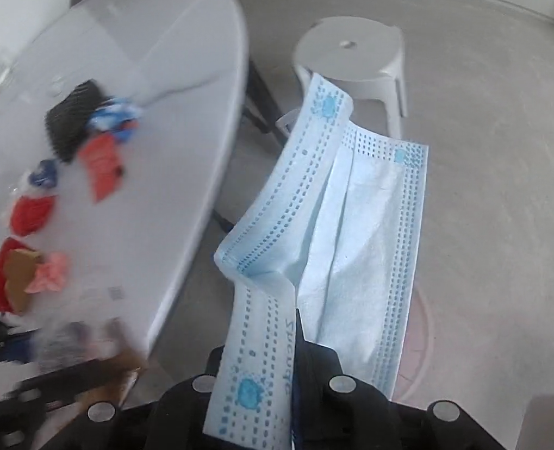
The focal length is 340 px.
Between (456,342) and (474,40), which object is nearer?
(456,342)

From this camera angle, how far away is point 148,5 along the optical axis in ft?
1.769

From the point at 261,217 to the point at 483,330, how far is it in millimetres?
966

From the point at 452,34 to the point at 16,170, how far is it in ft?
5.601

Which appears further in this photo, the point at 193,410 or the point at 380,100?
the point at 380,100

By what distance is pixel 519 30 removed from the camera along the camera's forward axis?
3.752ft

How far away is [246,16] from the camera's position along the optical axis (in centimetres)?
165.0

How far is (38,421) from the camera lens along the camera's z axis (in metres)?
0.104

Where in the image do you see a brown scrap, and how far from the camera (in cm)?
(22,277), 31.3 cm

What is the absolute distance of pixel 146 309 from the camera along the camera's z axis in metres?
0.285

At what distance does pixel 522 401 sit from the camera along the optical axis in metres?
0.692

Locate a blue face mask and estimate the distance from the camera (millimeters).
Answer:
(342, 232), 160 millimeters

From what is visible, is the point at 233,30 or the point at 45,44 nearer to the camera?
the point at 233,30

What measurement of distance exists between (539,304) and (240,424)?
3.616ft

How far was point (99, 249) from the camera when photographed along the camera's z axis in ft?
1.074

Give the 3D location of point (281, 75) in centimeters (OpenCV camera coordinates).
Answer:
(2.4, -66.3, 138.1)

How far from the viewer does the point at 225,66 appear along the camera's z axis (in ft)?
1.232

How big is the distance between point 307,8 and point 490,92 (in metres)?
1.050

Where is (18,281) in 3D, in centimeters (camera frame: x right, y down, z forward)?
(-30.9, 6.5, 30.9)
